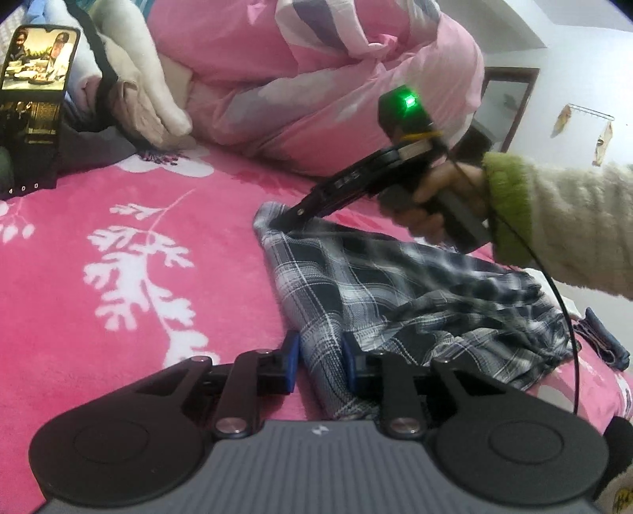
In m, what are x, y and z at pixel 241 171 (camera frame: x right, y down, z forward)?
(-0.124, -0.161, 0.451)

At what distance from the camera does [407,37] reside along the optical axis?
0.390 metres

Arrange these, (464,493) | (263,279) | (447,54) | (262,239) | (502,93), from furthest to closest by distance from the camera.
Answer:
(502,93) > (447,54) > (262,239) > (263,279) > (464,493)

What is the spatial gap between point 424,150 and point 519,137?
94.95 inches

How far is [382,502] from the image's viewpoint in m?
0.038

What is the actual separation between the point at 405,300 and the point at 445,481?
0.202 meters

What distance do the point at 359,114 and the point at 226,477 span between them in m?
0.476

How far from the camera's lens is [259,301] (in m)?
0.176

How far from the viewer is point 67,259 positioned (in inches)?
4.78

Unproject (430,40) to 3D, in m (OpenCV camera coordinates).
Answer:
(0.204, -0.416, 0.385)

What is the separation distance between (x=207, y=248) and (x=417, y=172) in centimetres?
19.8

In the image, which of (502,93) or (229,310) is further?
(502,93)

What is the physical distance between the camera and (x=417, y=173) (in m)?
0.258

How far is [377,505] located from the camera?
38mm

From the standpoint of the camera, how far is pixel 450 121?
0.487 meters

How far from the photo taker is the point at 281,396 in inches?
4.81

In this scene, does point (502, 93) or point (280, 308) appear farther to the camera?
point (502, 93)

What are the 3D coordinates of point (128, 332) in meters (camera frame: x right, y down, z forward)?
(-0.084, 0.028, 0.110)

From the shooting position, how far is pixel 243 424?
6.0 cm

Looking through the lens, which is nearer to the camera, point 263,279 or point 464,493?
point 464,493

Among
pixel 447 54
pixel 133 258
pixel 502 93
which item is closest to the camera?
pixel 133 258

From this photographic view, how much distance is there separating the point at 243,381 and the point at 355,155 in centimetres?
48.1

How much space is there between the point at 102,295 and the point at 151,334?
0.117ft
